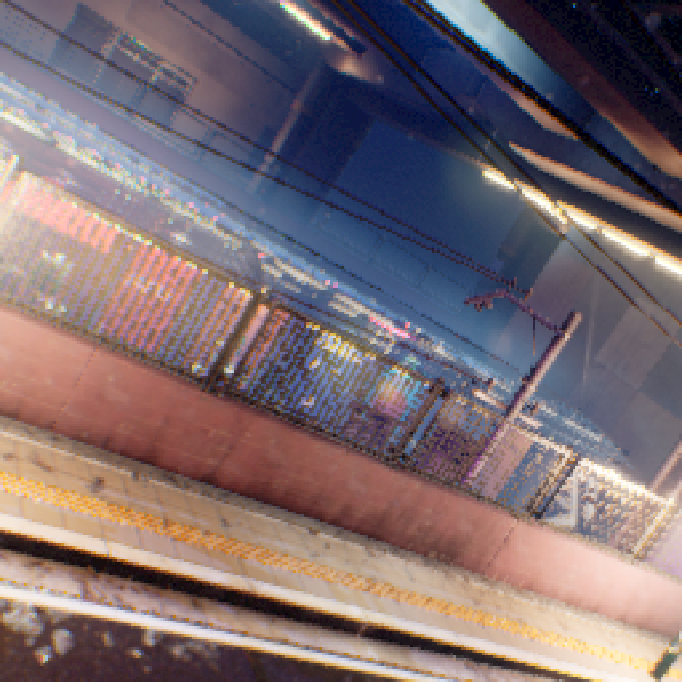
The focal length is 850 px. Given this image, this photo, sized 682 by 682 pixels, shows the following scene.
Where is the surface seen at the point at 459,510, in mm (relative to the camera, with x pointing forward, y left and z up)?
(11284, -1632, -2314)

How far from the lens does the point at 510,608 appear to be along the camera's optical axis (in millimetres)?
11343

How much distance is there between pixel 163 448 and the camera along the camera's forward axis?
961cm

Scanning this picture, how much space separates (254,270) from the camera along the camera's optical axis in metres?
21.4

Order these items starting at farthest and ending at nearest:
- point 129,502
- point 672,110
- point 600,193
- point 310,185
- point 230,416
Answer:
point 310,185
point 600,193
point 672,110
point 230,416
point 129,502

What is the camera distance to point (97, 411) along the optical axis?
924 cm

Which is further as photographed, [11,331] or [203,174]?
[203,174]

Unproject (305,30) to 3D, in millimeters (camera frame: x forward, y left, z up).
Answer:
(52060, 1422, 17156)

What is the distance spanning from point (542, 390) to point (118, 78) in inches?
1269

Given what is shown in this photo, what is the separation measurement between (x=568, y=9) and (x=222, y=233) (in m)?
9.99

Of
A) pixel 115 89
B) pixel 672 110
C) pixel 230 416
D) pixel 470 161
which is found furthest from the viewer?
pixel 115 89

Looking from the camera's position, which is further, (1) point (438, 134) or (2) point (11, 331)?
(1) point (438, 134)

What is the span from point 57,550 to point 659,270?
1152 inches

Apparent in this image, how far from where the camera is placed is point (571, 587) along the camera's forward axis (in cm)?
1263

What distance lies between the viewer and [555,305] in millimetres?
36592

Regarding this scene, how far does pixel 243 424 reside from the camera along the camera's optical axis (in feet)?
32.2

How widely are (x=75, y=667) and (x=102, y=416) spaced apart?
3300mm

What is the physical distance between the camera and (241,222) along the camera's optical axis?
2386 centimetres

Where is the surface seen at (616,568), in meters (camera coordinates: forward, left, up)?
(12.82, -4.43, -3.67)

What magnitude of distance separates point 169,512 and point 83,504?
0.96 metres

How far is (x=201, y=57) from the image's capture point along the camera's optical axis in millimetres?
51269

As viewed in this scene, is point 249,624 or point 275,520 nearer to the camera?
point 249,624

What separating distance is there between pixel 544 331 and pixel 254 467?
28.3m
